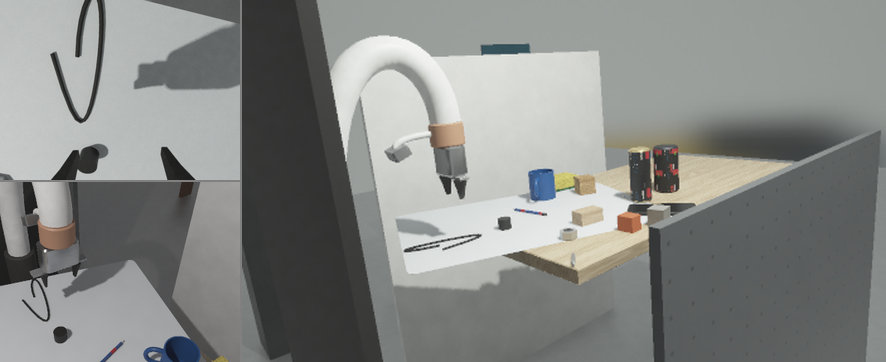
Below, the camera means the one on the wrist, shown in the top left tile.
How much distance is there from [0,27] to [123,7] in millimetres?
139

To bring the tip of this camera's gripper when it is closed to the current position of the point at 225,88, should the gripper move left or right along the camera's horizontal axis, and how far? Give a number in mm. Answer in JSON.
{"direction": "right", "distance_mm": 137}

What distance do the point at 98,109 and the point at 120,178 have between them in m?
0.14

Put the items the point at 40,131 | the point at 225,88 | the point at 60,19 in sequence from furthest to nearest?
the point at 40,131
the point at 225,88
the point at 60,19

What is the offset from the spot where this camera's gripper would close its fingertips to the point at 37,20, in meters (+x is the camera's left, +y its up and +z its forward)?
(0.092, 0.130, 0.037)

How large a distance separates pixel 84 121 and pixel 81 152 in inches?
2.04

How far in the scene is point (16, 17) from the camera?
0.17 meters

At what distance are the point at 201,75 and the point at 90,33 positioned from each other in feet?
0.47

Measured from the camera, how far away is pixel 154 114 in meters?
0.22

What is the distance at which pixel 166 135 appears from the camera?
0.758ft

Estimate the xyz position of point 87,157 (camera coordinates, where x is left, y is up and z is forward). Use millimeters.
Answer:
(46, -96, 220)

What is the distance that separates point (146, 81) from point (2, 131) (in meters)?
0.22

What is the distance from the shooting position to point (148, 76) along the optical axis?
195mm

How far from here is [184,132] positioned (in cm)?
22.9

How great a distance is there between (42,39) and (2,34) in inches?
1.77

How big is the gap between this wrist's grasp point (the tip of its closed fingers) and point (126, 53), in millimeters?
110

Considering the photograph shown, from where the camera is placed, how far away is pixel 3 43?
180 mm

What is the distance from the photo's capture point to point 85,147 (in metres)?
0.24

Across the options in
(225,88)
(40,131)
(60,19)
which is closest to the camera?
(60,19)

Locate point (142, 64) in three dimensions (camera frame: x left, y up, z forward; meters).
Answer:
(-0.027, 0.031, 0.189)

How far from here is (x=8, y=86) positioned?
20.1cm

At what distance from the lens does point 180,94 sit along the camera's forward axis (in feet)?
0.67

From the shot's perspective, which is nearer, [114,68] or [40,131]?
[114,68]

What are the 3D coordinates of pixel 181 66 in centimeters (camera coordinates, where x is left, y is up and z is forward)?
(-7.6, 2.9, 19.0)

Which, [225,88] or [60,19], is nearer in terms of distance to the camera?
[60,19]
